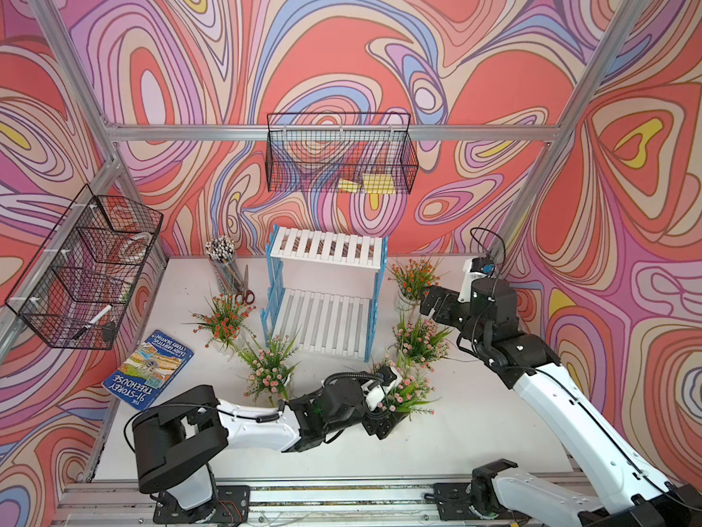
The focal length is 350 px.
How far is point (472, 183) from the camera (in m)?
1.063
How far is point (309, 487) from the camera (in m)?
0.777
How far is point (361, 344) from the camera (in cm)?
98.4
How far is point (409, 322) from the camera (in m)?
0.898
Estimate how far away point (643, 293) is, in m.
0.702
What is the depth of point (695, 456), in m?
0.607
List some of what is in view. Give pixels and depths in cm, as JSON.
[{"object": "pencil cup holder", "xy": [220, 250], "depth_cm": 98.6}, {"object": "red handled scissors", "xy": [246, 296], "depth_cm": 111.4}, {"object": "aluminium rail front", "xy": [400, 518], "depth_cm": 74.0}]
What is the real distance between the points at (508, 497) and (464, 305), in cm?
34.5
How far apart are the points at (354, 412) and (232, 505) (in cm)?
35.3
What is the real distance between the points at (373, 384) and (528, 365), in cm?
32.7
